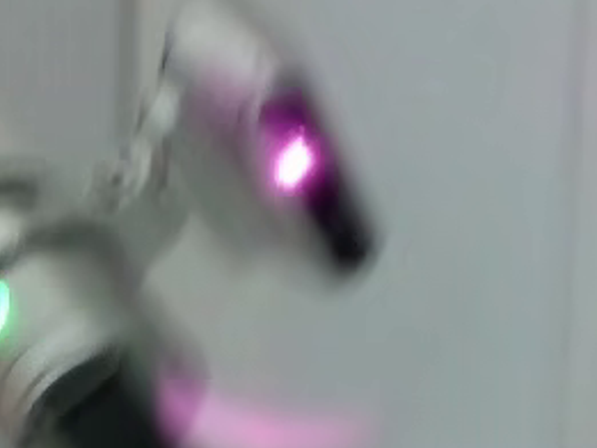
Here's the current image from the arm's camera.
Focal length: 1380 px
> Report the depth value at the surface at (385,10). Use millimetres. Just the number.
827
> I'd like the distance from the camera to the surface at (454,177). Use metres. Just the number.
0.758
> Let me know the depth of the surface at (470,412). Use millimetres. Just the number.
733
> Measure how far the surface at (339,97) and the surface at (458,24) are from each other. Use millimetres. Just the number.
130
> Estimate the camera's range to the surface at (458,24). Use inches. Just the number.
29.9
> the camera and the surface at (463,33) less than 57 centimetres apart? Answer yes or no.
No.
